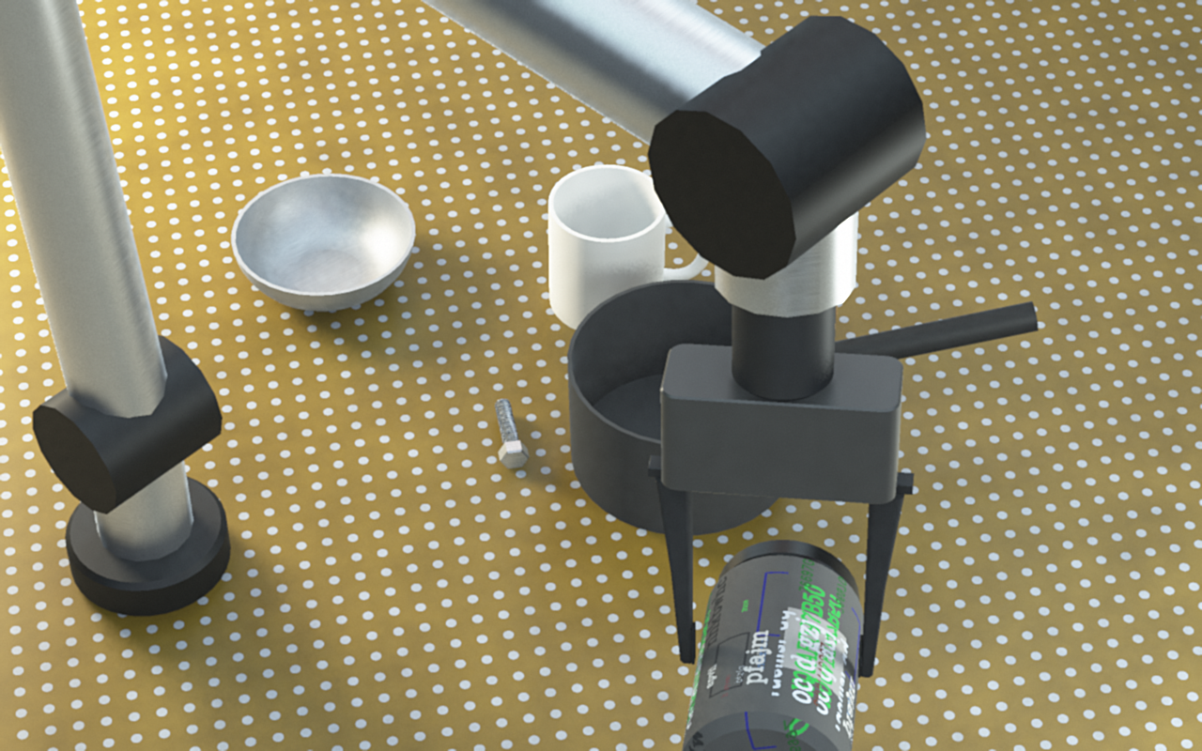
the bolt near 512,444 camera range: 1.89 m
the mug near 601,261 camera distance: 1.95 m
est. distance the mug near 601,261 to the jar near 778,653: 0.69 m
the bowl near 323,240 depth value: 2.07 m
the jar near 778,653 camera distance: 1.30 m
sensor-to-pixel 102,333 distance: 1.65 m
